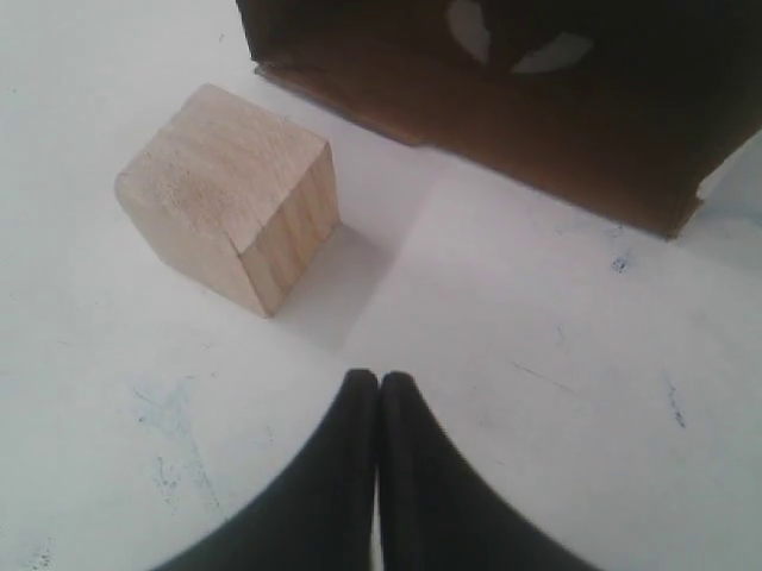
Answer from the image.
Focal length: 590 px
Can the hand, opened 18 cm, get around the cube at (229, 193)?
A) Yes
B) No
A)
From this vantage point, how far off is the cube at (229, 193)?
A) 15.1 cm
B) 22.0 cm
B)
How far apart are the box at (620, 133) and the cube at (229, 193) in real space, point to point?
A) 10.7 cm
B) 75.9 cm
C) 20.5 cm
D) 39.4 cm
C)
